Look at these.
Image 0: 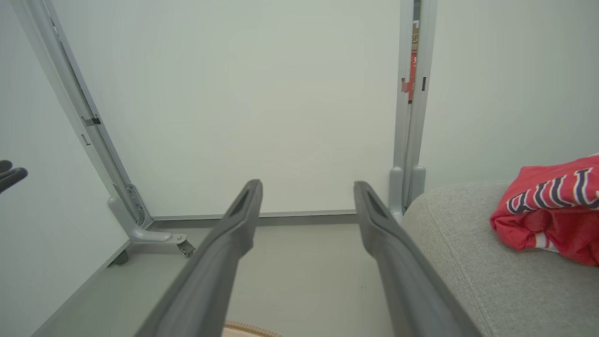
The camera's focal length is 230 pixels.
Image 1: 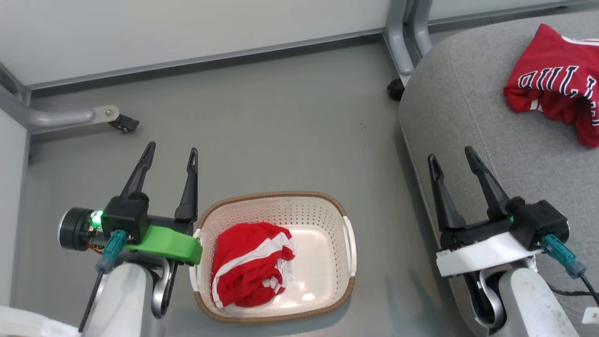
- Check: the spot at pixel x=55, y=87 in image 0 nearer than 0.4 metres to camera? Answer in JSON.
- {"result": false}
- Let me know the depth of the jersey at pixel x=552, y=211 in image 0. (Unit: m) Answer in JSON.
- {"result_m": 0.220}
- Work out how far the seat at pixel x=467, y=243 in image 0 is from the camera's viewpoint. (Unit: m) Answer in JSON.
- {"result_m": 0.295}
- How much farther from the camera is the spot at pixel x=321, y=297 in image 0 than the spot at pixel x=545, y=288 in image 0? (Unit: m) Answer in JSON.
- {"result_m": 0.391}
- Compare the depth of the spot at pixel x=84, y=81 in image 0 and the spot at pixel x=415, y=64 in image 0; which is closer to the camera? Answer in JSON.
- {"result": "spot at pixel x=415, y=64 in image 0"}
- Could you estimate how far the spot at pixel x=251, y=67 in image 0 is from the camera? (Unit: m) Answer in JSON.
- {"result_m": 0.631}
